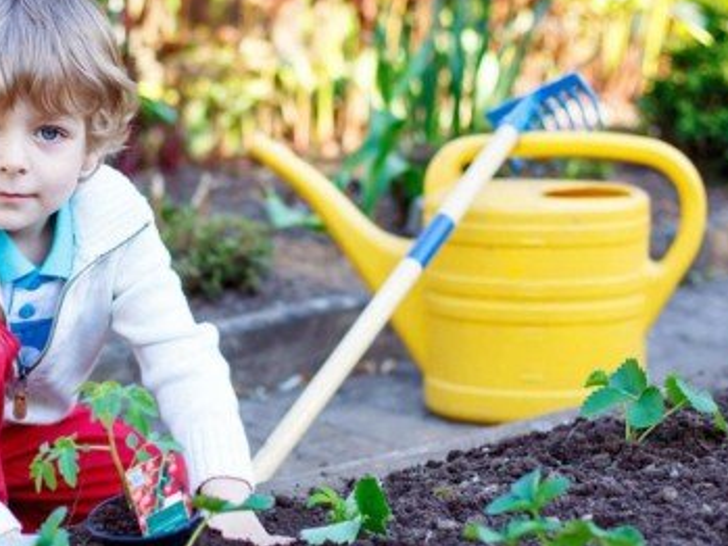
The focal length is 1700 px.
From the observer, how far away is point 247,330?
3624mm

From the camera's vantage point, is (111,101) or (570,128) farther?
(570,128)

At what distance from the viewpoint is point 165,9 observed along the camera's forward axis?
5.14 m

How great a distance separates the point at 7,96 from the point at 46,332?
0.42 meters

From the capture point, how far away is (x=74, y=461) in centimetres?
194

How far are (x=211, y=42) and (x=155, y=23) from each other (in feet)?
0.74

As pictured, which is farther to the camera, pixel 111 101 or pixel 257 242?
pixel 257 242

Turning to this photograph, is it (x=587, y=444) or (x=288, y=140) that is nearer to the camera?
(x=587, y=444)

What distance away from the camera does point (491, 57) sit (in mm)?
5225

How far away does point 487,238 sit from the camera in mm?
3328

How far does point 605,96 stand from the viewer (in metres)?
6.02

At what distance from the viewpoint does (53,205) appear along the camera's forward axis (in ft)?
7.24

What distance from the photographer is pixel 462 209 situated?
3.07 metres

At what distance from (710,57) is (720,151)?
29cm

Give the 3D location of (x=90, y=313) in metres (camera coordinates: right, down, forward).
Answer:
(-0.39, 0.06, 2.39)

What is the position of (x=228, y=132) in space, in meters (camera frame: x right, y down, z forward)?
(-0.41, -0.43, 5.13)

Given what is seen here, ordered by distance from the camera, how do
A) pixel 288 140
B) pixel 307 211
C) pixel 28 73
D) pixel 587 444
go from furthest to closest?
pixel 288 140, pixel 307 211, pixel 587 444, pixel 28 73

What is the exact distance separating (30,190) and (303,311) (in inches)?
64.8

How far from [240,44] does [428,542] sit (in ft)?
11.0

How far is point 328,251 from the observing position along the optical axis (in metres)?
4.30

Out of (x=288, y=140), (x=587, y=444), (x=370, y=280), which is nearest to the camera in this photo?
(x=587, y=444)

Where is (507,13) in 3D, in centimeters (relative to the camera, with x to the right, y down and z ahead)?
(48, -87, 572)

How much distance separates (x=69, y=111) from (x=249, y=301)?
1676 mm
